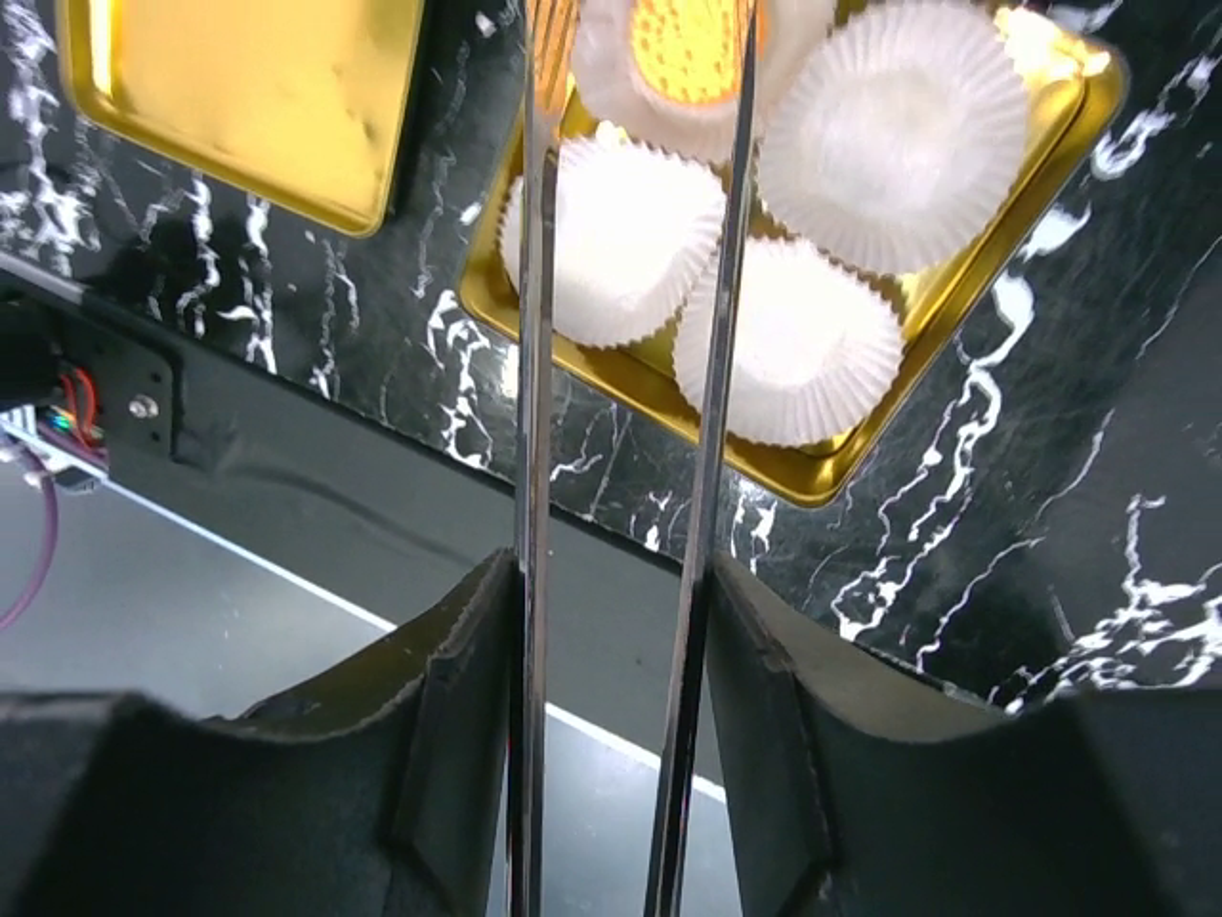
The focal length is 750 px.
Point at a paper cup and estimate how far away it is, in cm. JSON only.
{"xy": [892, 144], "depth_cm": 25.8}
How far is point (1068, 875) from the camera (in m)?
0.035
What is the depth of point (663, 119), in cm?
27.7
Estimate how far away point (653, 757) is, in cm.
43.2
